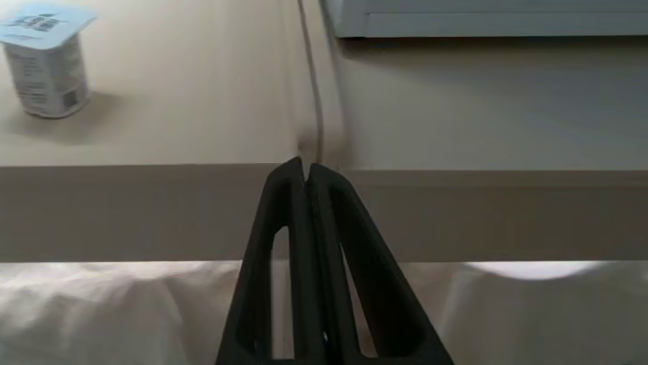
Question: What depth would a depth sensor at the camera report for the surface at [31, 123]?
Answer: About 39.4 centimetres.

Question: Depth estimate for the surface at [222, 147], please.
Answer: Around 38.9 centimetres.

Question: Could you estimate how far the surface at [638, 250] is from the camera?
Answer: 47.4 centimetres from the camera.

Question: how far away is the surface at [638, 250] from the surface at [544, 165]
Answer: It comes to 12.9 centimetres.

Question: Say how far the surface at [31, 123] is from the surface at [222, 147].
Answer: Roughly 13.9 centimetres.

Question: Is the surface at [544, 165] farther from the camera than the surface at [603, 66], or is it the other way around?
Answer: The surface at [603, 66] is the more distant one.

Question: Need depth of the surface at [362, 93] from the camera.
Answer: Estimated at 45.7 centimetres.

